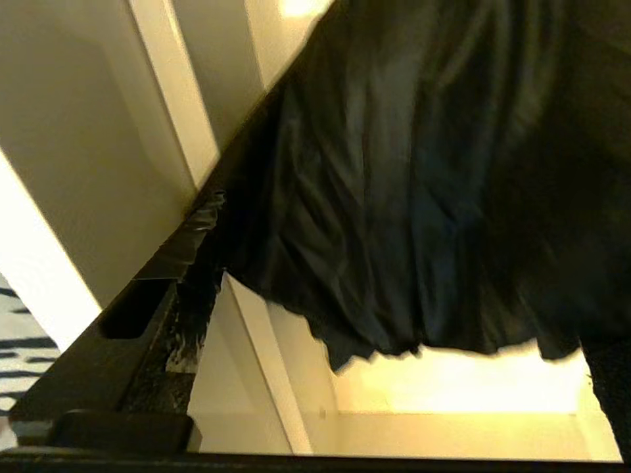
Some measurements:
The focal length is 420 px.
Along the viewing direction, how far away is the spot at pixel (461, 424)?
29 cm.
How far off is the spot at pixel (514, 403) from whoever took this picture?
29 cm.
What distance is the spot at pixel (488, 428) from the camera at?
29 cm.
